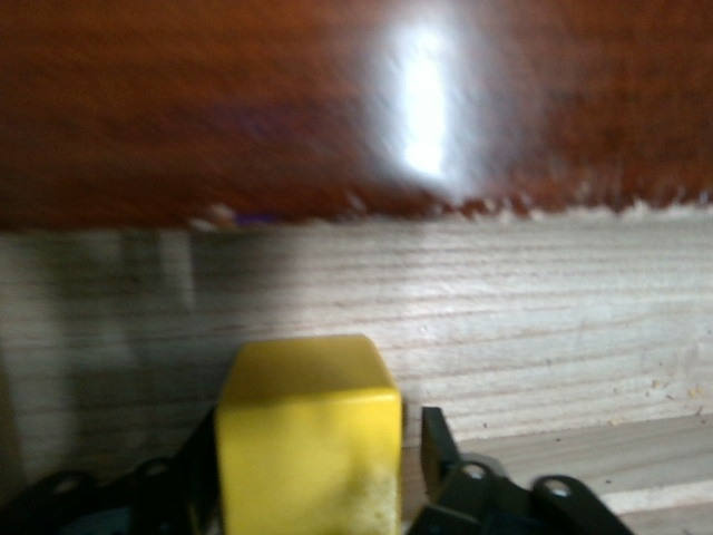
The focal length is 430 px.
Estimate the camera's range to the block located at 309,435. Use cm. 11.8 cm.
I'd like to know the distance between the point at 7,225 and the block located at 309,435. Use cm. 8.4 cm.
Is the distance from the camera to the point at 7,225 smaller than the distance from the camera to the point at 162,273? Yep.
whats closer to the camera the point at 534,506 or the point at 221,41 The point at 221,41.
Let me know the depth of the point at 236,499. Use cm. 11.6 cm.
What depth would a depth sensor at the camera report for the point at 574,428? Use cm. 18.8 cm.
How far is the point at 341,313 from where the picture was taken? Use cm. 16.5 cm.
